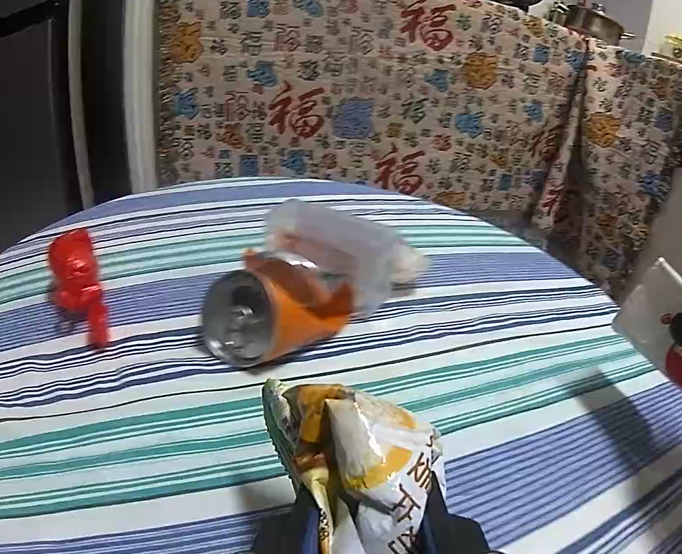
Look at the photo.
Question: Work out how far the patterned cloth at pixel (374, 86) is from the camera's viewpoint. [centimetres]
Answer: Looks like 83.0 centimetres.

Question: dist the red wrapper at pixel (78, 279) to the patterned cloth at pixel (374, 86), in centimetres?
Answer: I get 75.2 centimetres.

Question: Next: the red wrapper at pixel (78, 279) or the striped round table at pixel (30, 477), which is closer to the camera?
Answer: The striped round table is closer to the camera.

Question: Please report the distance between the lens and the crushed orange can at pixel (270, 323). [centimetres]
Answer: I'd estimate 21.8 centimetres.

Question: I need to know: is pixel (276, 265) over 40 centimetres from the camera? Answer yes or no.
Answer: no

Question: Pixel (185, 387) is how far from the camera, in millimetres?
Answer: Maybe 210 millimetres.

